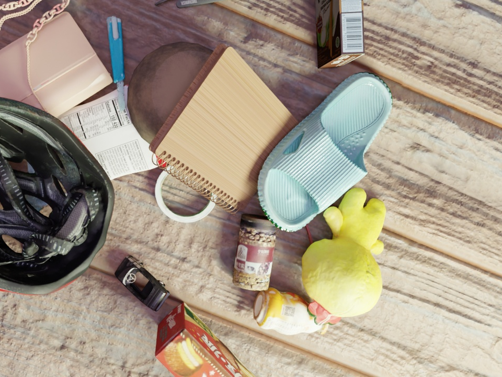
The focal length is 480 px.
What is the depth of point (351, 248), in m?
0.66
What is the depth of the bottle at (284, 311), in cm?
72.5
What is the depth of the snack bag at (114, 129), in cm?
70.6
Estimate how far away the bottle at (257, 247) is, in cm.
71.8
